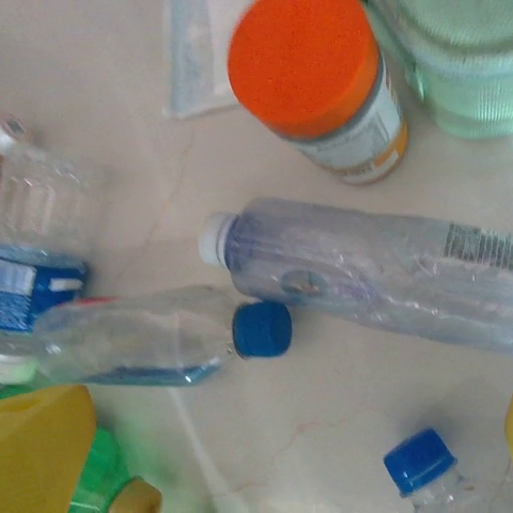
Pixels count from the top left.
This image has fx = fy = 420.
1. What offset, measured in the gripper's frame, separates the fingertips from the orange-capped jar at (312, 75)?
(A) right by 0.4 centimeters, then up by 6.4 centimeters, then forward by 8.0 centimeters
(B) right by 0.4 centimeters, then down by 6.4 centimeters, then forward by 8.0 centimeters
A
